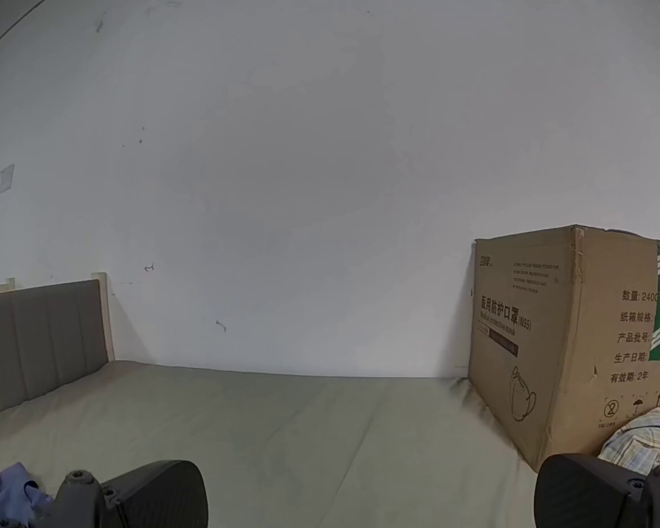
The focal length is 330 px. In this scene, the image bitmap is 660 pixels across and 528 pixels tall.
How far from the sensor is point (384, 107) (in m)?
1.09

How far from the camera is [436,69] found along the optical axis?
1.06m

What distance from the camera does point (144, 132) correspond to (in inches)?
47.87

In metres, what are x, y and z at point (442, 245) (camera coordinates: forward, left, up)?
(1.072, -0.381, 0.067)

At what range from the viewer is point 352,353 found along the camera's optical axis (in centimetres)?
111.8

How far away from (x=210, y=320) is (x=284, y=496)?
2.713 feet

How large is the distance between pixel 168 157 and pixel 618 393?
62.92 inches

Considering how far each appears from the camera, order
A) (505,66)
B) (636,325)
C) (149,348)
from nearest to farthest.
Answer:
1. (636,325)
2. (505,66)
3. (149,348)

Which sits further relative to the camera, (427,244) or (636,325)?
(427,244)

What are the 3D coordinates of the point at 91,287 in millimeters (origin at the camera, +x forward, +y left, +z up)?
(1152, 1013, -63)

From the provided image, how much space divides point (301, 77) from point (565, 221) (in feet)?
3.72

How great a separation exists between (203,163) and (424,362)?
1114mm

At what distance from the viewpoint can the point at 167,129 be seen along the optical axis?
120.0 cm

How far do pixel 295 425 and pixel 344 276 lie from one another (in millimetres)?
536

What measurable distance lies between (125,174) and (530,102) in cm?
166.6

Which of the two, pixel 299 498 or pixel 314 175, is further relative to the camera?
pixel 314 175

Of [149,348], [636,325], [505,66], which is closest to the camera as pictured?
[636,325]

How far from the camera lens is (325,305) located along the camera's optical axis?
1.13 meters

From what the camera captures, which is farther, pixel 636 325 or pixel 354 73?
pixel 354 73

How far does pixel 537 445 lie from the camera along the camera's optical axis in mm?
492

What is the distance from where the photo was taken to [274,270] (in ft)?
3.77

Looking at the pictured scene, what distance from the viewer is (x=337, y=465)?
1.851 feet

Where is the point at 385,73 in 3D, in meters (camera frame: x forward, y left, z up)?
(1.086, -0.182, 0.719)
